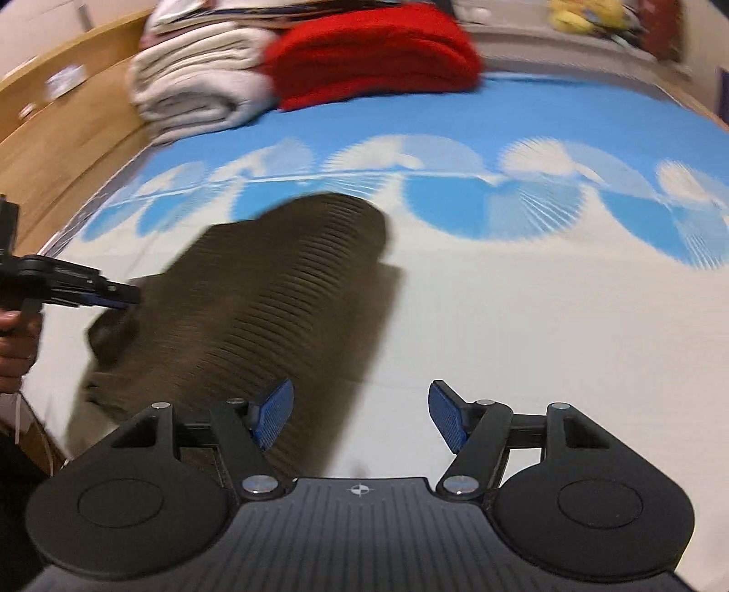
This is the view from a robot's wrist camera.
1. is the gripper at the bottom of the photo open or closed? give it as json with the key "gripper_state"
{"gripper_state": "open"}
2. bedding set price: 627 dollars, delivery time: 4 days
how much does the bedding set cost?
627 dollars
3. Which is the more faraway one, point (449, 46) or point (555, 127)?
Point (449, 46)
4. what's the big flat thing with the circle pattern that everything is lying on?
it's a bed covered with a patterned sheet.
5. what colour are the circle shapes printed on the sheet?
they're blue and white.
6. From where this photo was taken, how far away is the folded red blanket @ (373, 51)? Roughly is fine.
69 cm
